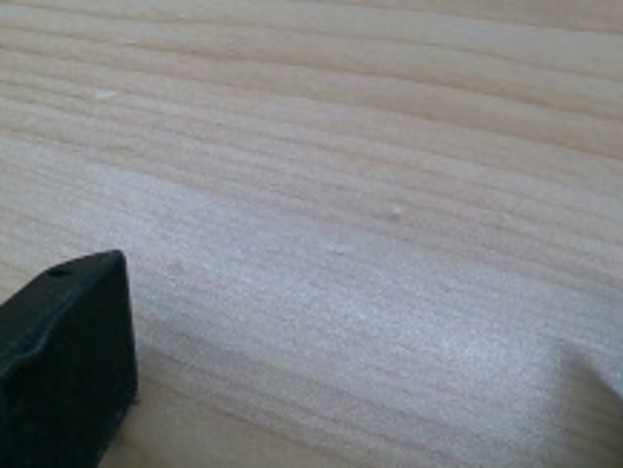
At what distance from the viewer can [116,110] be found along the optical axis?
0.424ft

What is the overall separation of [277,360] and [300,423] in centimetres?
1.1

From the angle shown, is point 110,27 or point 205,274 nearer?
point 205,274

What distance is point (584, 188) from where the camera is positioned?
12.1 centimetres

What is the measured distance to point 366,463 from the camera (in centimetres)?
9.5

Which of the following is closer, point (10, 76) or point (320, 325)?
point (320, 325)

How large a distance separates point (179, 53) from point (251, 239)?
4.9 cm

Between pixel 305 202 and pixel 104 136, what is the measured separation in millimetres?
43

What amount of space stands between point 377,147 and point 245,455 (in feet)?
0.209

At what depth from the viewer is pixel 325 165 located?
12.3cm

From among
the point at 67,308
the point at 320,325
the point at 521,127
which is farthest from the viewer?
the point at 521,127

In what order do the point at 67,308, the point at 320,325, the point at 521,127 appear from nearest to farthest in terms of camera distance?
the point at 67,308, the point at 320,325, the point at 521,127

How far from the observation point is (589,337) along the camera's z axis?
10.6 centimetres

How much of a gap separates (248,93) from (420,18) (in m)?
0.044

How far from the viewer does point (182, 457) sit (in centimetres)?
9.5

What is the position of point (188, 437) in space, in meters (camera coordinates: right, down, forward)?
(-0.019, 0.032, 0.097)

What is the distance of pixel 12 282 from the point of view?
110mm

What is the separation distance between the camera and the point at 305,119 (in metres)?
0.129

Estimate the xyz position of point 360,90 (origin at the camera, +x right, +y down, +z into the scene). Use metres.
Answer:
(0.010, -0.030, 0.133)

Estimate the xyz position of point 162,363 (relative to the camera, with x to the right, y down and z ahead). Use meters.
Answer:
(-0.025, 0.021, 0.103)

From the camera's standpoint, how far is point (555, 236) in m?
0.116

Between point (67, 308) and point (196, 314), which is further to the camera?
point (196, 314)
